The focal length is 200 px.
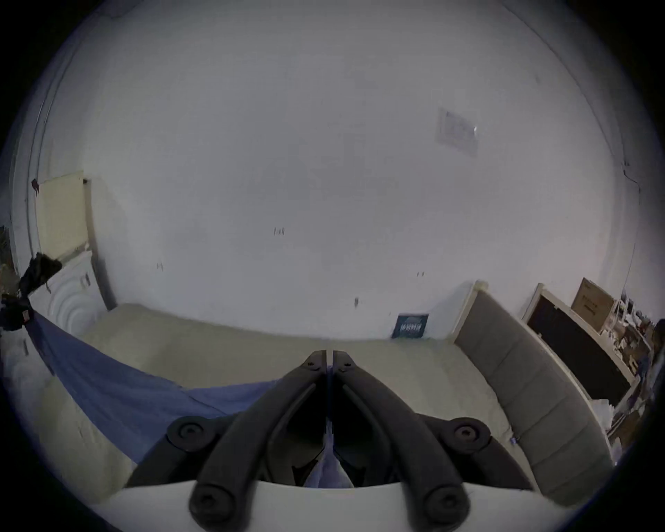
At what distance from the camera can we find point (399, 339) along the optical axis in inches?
37.23

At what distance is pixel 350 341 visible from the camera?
91.3 cm

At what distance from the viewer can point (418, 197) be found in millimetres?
697

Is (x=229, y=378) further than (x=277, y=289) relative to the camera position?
No

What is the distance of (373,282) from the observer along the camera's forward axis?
823mm

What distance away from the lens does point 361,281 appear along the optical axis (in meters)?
0.818

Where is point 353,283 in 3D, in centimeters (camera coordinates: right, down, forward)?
(8.6, 7.1, 81.9)

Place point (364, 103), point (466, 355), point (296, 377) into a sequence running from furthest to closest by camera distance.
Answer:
1. point (466, 355)
2. point (364, 103)
3. point (296, 377)

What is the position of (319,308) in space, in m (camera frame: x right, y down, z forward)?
(-0.059, 0.183, 0.854)

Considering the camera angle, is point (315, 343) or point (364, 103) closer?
point (364, 103)

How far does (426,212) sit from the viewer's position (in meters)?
0.719

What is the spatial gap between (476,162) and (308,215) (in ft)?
2.533

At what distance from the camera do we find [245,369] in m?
0.663

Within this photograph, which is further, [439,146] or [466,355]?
[466,355]

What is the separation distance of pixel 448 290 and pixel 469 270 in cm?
15.4

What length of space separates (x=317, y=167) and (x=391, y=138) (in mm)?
297

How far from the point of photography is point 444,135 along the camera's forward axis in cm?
59.7

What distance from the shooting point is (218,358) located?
681mm

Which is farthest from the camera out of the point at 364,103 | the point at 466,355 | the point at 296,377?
the point at 466,355

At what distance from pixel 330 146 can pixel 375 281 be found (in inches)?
22.22

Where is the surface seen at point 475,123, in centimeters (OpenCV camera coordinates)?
(63.1, -63.2, 56.2)

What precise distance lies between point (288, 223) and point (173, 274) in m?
0.649

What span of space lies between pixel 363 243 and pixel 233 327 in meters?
0.741
